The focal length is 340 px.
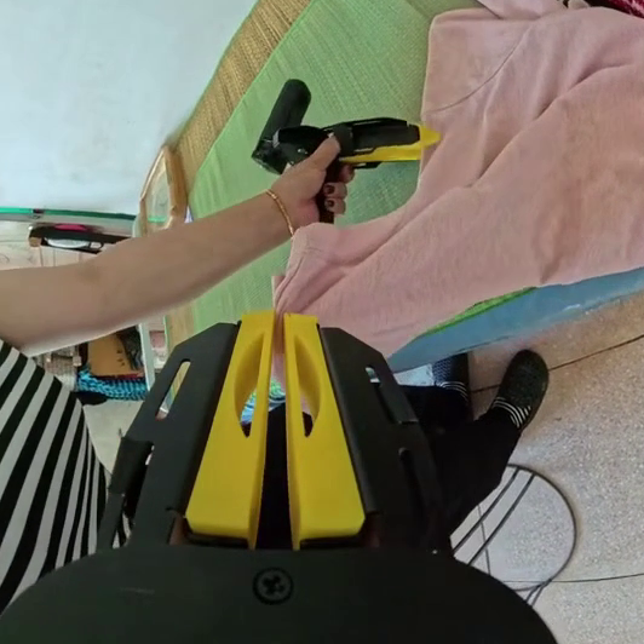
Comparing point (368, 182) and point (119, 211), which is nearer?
point (368, 182)

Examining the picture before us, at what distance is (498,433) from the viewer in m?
0.662

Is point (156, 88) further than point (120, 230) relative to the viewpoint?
No

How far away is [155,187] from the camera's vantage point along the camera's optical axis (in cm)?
127.9

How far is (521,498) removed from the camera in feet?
2.735

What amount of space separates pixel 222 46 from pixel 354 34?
678 millimetres

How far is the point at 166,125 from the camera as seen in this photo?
116.8 cm

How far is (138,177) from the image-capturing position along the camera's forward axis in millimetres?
1390

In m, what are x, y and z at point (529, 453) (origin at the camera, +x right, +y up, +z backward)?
(0.614, -0.373, -0.853)

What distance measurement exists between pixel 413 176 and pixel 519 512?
0.992 meters

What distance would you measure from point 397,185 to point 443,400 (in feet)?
1.911

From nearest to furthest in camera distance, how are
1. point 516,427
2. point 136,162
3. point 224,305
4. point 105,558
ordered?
point 105,558
point 516,427
point 224,305
point 136,162

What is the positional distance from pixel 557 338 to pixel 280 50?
104.4 cm

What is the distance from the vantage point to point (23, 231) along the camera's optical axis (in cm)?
132.7

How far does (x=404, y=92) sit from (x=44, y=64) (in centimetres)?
114.5

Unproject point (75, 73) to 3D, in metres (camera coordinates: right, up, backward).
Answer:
(-0.800, 0.859, -0.757)

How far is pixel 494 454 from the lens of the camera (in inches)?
23.75

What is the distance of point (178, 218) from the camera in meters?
1.162

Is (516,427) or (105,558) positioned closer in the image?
(105,558)

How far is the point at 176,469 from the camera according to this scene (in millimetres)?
63

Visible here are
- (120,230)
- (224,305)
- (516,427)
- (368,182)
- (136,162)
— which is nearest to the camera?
(368,182)

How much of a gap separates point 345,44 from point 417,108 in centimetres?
26.1

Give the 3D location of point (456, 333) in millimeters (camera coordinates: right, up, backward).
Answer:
(189, -16, -456)
